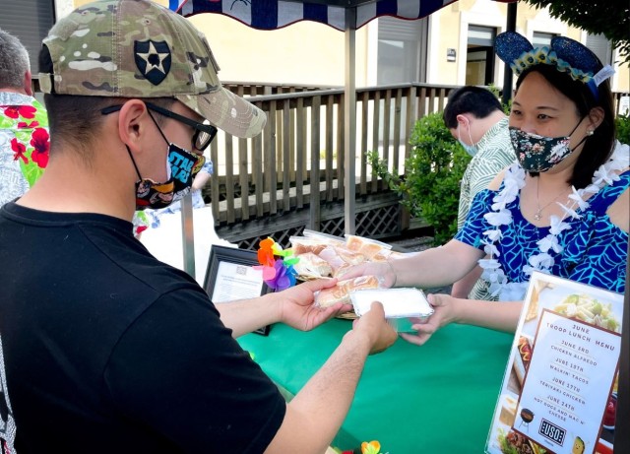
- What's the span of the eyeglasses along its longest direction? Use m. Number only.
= 0.17
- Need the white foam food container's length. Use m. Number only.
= 0.14
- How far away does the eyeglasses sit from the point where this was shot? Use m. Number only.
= 1.24
